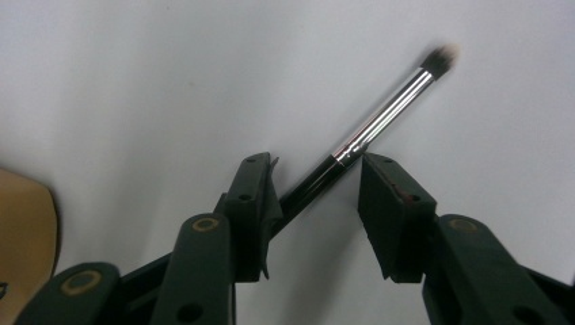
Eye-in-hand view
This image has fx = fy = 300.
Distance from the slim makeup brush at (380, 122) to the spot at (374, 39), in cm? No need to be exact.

3 centimetres

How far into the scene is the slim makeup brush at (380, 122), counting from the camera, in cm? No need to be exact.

10 centimetres

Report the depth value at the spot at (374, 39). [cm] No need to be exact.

10 centimetres

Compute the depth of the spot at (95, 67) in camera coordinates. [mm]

103 millimetres

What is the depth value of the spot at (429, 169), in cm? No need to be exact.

10 centimetres

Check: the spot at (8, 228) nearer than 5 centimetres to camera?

nope

